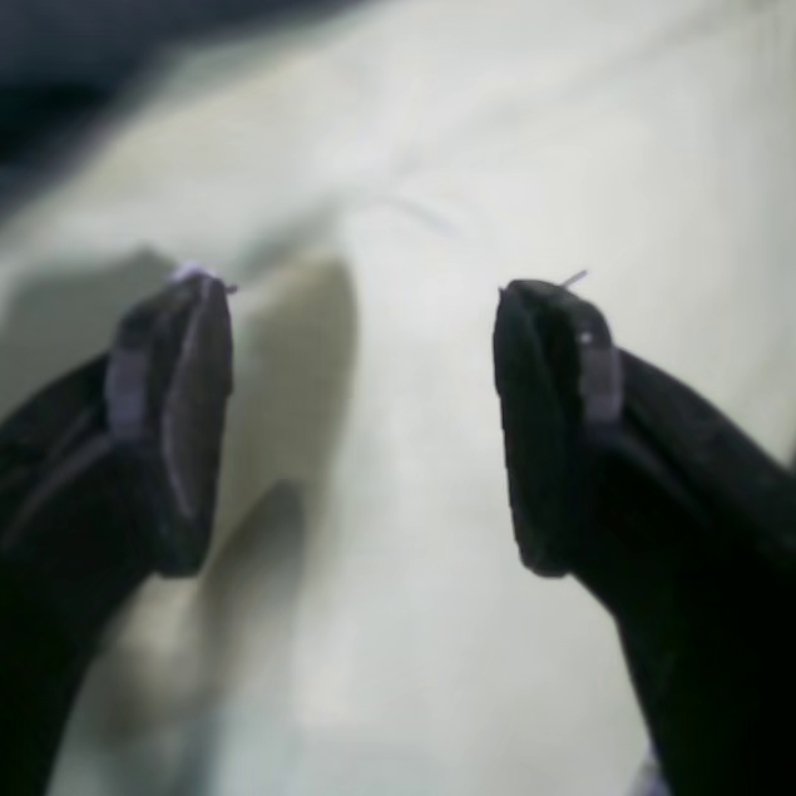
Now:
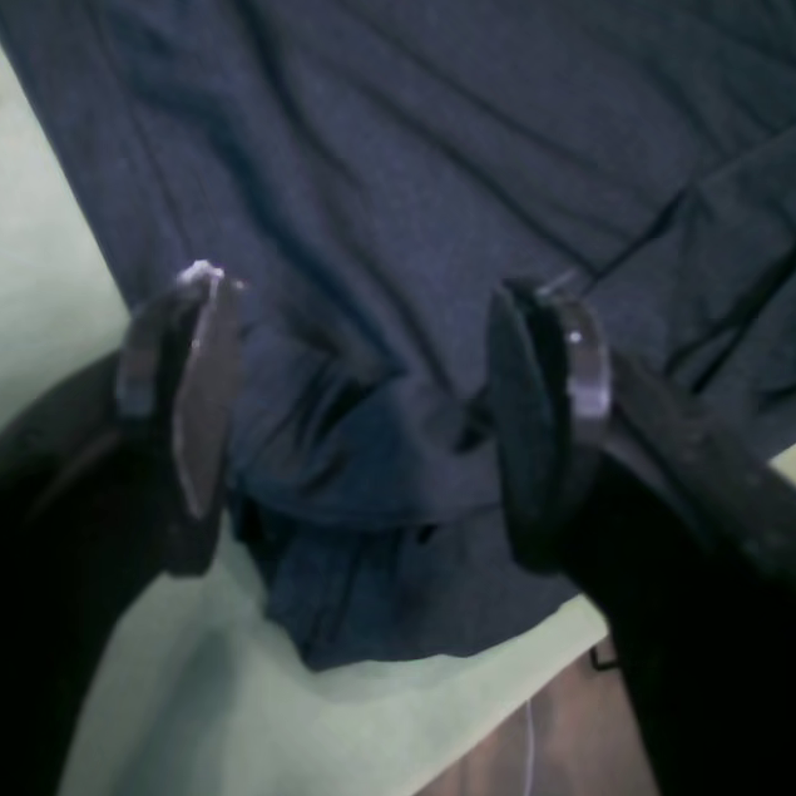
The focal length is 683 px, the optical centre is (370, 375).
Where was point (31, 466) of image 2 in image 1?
on the gripper
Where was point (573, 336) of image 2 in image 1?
on the gripper
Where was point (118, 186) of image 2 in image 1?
out of view
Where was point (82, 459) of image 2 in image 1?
on the gripper
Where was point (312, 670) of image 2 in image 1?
out of view
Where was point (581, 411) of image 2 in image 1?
on the gripper
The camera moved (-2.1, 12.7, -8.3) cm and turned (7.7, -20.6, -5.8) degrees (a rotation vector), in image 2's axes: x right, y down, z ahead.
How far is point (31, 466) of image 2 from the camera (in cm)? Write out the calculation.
In image 1: it moves with the camera, so can't triangulate
Estimated depth ≈ 7.0 cm
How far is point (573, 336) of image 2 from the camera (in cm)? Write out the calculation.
In image 1: it moves with the camera, so can't triangulate
Estimated depth ≈ 8.0 cm
